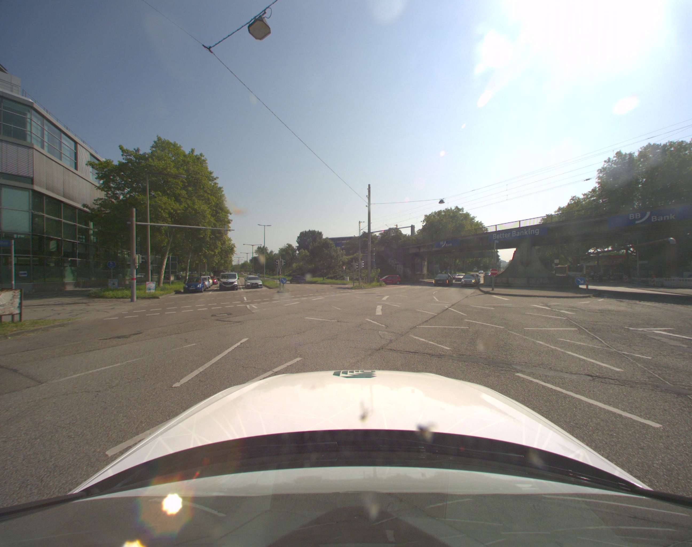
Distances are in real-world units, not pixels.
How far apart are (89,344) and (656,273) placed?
204ft

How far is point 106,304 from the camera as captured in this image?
15978 millimetres

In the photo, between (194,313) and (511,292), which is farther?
(511,292)

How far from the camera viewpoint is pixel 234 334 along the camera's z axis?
731cm

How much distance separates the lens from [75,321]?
10.1 metres

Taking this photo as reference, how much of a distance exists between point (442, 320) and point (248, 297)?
16.1 m

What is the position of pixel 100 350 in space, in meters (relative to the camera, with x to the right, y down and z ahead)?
(-5.90, 1.83, 6.10)

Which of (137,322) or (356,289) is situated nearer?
(137,322)

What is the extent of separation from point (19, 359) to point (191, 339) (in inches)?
126

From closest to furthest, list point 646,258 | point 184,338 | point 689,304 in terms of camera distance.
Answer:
point 184,338 → point 689,304 → point 646,258

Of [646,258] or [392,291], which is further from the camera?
[646,258]

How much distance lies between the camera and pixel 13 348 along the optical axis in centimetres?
676

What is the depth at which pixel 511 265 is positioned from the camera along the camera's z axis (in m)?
29.7

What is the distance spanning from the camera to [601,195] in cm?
4782

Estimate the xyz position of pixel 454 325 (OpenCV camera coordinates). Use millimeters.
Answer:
(3195, 1628, 7967)

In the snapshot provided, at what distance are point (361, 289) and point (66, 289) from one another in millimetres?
31629

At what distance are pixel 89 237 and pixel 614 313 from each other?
5870cm

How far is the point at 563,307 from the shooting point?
40.4ft

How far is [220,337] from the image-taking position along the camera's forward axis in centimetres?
703

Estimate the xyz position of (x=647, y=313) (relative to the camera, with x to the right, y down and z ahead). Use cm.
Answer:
(1202, 168, 1048)

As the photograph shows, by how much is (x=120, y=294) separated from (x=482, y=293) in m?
28.7

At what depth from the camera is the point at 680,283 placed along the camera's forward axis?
28712 millimetres

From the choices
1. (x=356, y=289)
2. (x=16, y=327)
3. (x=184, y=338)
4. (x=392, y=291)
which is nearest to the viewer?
(x=184, y=338)
